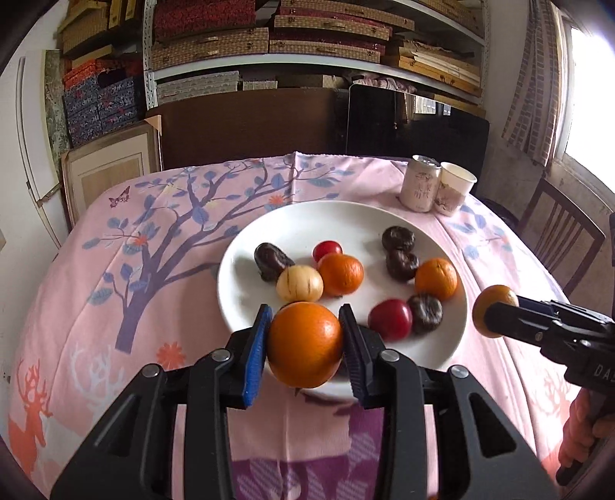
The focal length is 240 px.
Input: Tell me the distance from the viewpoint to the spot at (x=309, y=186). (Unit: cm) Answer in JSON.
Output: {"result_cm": 41.2}
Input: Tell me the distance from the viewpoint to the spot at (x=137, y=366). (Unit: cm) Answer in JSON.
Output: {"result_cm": 16.1}
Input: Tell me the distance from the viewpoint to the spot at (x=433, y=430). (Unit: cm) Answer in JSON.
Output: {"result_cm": 13.2}
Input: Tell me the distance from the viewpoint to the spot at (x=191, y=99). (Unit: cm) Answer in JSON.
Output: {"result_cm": 79.4}
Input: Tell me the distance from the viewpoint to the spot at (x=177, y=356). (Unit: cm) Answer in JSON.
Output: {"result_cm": 17.6}
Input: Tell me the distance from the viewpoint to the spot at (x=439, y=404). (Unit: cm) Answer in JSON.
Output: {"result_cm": 6.0}
